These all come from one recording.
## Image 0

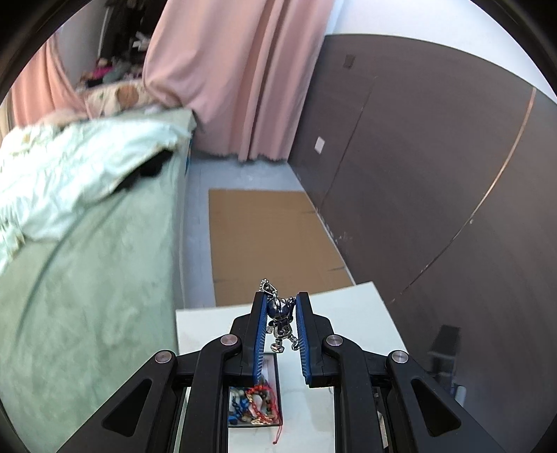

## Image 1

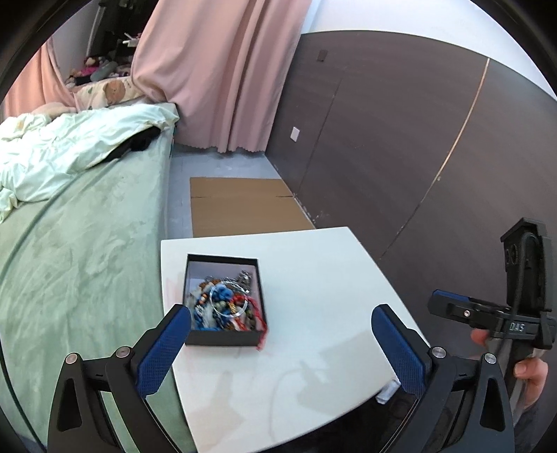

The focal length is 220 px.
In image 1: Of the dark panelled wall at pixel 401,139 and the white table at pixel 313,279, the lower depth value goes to the white table.
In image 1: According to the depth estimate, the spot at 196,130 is 58.5 in from the camera.
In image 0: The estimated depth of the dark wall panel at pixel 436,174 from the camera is 24.2 in.
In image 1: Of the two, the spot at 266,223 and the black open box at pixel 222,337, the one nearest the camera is the black open box at pixel 222,337.
